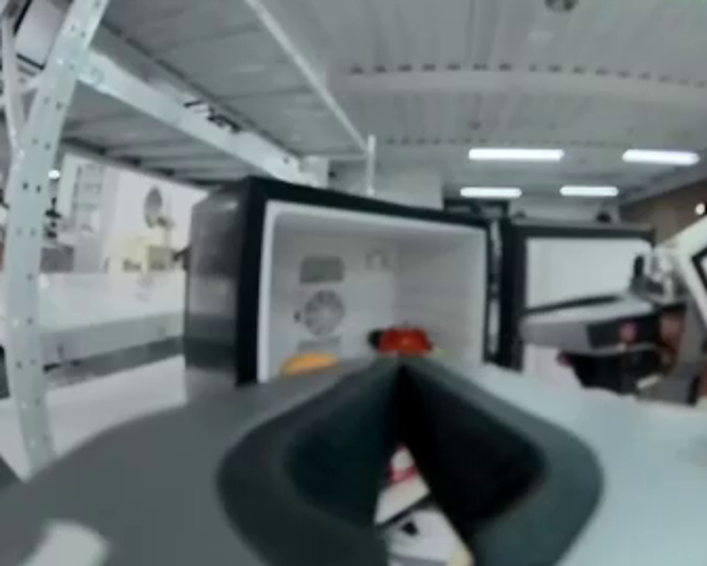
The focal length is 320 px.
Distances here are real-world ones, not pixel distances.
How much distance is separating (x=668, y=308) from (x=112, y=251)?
467.2cm

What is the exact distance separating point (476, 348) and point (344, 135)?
149.1cm

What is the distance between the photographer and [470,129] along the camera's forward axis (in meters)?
3.600

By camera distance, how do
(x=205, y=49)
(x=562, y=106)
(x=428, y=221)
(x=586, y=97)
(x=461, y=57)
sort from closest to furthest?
(x=428, y=221) → (x=205, y=49) → (x=461, y=57) → (x=586, y=97) → (x=562, y=106)

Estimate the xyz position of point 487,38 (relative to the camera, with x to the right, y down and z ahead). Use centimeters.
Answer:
(100.8, -183.9, 180.3)

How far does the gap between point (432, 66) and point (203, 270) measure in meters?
2.819

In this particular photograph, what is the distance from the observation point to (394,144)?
422.9 cm

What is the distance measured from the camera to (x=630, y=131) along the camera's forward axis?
114.50 inches

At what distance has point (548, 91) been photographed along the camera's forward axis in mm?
2176

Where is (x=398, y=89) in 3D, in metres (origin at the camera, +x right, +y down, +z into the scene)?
(0.383, -1.739, 2.478)

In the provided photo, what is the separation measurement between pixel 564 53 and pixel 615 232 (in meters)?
2.486

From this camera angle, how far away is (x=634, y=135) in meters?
3.021

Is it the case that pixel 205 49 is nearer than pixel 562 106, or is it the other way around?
pixel 205 49

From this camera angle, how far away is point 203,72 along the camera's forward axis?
103.5cm

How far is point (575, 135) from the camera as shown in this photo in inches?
131.85

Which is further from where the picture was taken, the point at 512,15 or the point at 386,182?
the point at 386,182

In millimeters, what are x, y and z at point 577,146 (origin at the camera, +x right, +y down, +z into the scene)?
(3192, -1811, 3524)

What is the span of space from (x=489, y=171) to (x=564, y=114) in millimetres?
1949

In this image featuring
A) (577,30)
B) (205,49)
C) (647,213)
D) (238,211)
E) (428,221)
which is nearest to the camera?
(238,211)

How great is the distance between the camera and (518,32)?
165.9 centimetres

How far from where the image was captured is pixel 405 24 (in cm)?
177.8

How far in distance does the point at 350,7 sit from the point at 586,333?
2.419 meters

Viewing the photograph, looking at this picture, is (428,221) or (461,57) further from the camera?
(461,57)
